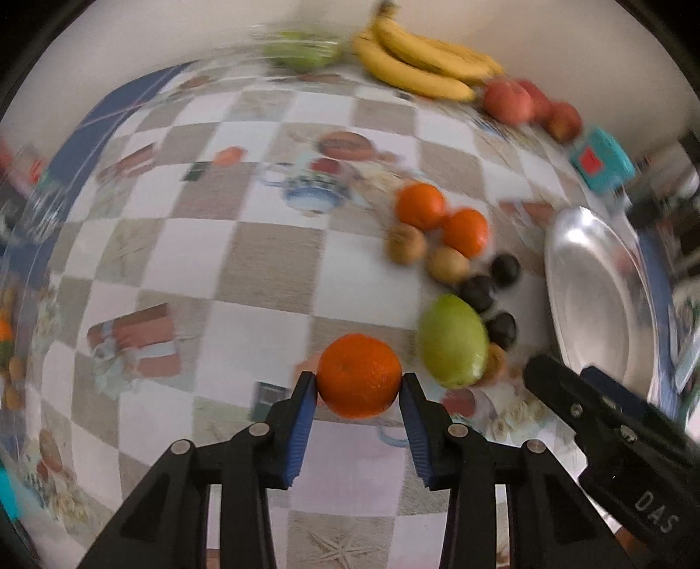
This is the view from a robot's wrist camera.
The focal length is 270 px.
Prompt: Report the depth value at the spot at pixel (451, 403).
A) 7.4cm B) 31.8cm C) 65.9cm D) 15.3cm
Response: D

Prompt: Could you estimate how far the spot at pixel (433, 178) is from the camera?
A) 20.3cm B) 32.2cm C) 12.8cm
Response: A

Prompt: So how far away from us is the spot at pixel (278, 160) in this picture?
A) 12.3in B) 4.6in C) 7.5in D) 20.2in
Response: C

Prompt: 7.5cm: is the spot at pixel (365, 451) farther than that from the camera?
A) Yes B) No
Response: A

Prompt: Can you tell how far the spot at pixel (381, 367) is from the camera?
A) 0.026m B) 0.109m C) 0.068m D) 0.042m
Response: B

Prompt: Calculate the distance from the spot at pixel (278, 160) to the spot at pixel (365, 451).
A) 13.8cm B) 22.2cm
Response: B

